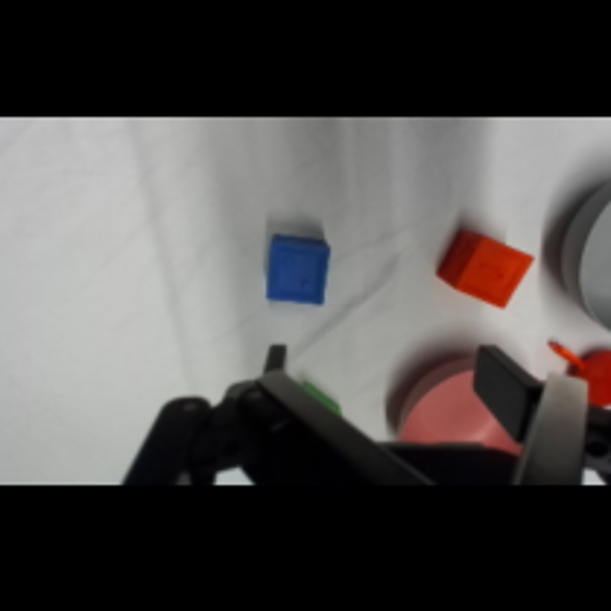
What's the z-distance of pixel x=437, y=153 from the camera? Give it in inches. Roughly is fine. 14 in
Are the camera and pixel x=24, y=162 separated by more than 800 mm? no
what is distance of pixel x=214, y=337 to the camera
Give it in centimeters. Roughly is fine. 40 cm
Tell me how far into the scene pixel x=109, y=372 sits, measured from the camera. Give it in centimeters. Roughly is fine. 42 cm
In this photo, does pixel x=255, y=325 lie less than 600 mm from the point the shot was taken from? yes
